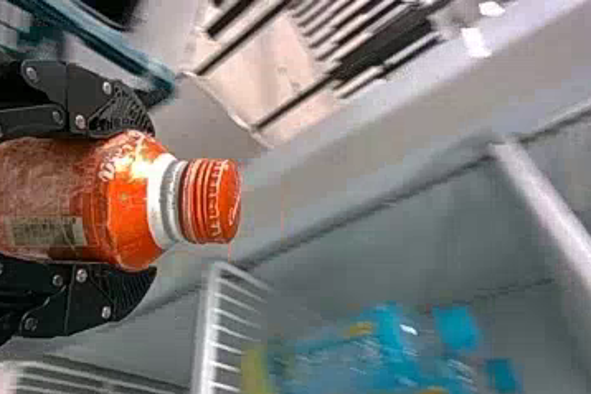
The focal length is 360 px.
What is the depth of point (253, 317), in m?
0.432
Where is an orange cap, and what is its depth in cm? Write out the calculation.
Pixel: (210, 193)
Opposite edges: (210, 160), (210, 241)
Size in the image = 241 - 160 = 81 px
Actual size ~ 3.3 cm
Depth = focal length * actual size / size in the image = 360 * 3.3 / 81 = 14.7 cm
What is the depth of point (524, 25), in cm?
22.4
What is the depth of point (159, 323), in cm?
55.0
